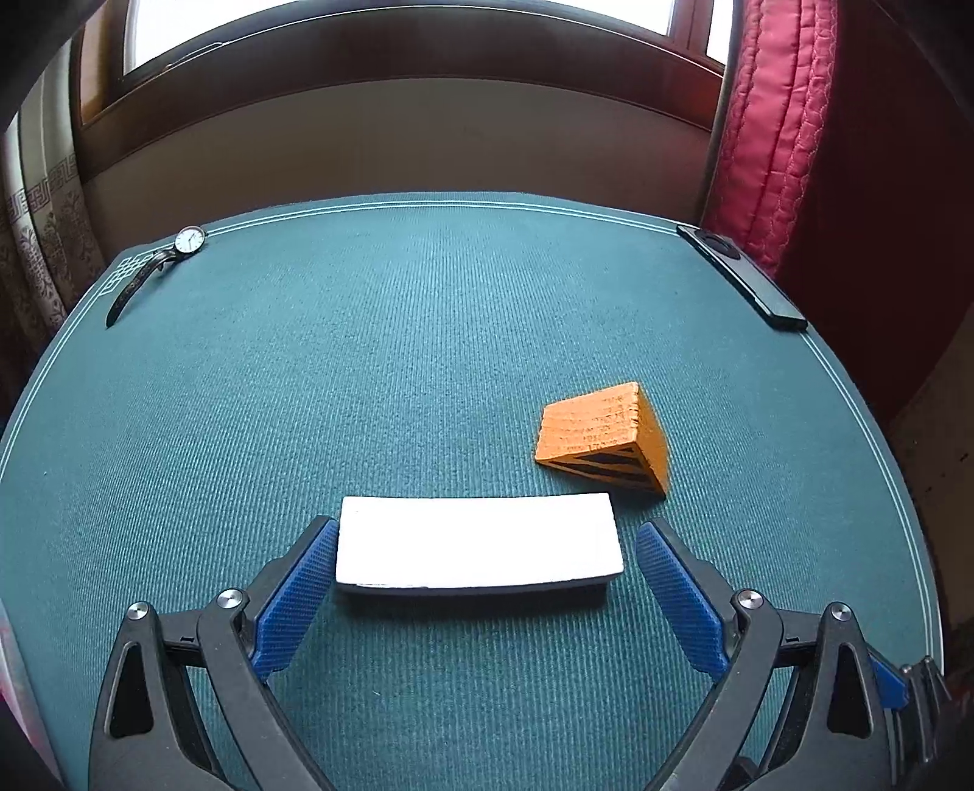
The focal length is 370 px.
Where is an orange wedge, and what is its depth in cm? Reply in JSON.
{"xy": [599, 435], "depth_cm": 13.2}
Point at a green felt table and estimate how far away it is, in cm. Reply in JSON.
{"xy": [427, 341], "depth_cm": 18.2}
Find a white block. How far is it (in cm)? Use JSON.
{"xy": [477, 541], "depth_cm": 10.9}
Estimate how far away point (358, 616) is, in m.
0.104
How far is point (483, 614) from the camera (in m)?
0.109
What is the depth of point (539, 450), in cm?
14.7
